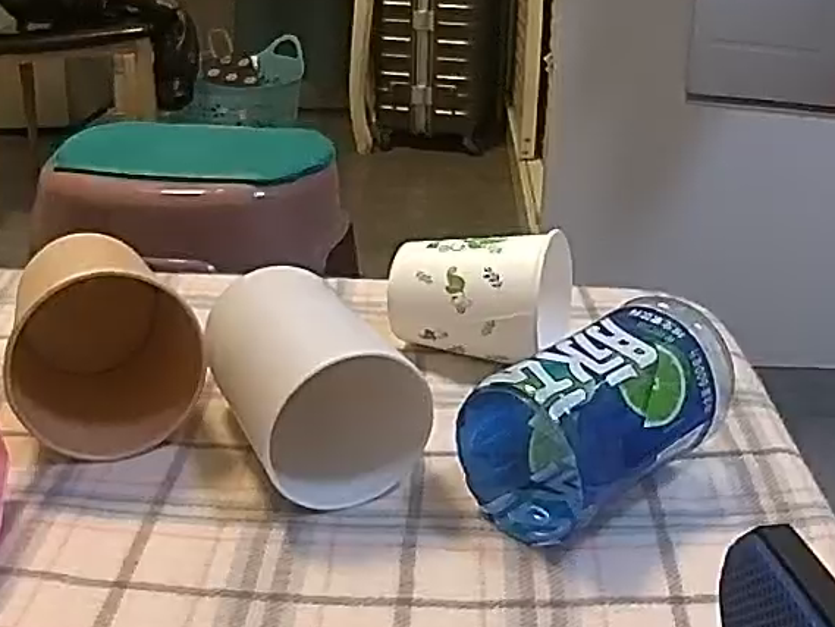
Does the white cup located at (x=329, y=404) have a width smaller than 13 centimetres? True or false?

True.

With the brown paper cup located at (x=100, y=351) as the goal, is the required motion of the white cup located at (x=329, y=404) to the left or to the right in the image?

Left.

